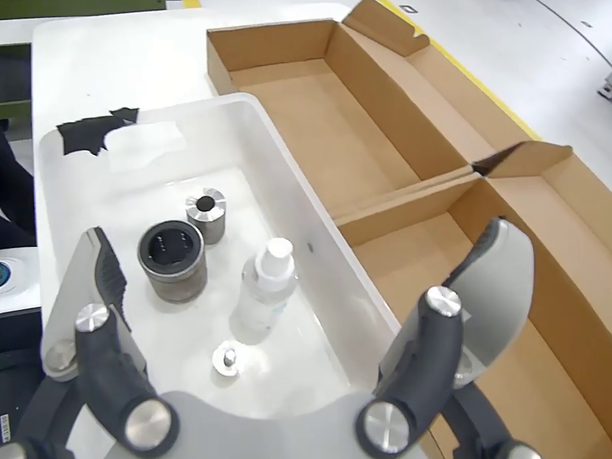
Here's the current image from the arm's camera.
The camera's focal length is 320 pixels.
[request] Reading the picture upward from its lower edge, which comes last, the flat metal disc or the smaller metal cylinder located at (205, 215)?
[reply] the smaller metal cylinder
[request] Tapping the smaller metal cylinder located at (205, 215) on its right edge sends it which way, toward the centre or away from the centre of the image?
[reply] away from the centre
